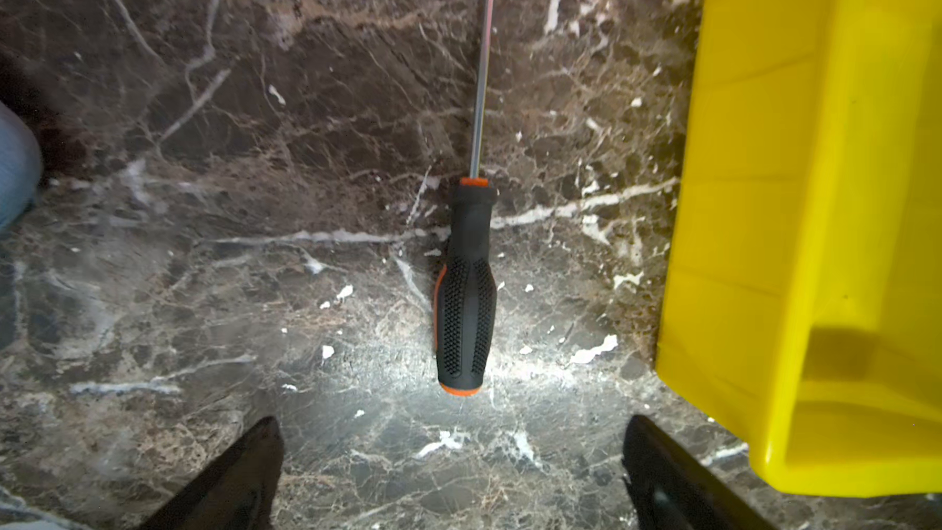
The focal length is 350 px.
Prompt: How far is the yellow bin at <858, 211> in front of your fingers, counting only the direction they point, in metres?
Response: About 0.138 metres, forward only.

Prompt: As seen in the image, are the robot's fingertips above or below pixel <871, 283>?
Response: The robot's fingertips appear below pixel <871, 283> in the image.

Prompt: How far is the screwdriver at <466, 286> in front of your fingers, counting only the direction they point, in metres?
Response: About 0.075 metres, forward only.

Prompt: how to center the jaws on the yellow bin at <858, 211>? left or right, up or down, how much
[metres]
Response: 0.256 metres right and 0.001 metres up, then it's aligned.

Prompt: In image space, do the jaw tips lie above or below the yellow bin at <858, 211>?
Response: In the photo, the jaw tips are below the yellow bin at <858, 211>.

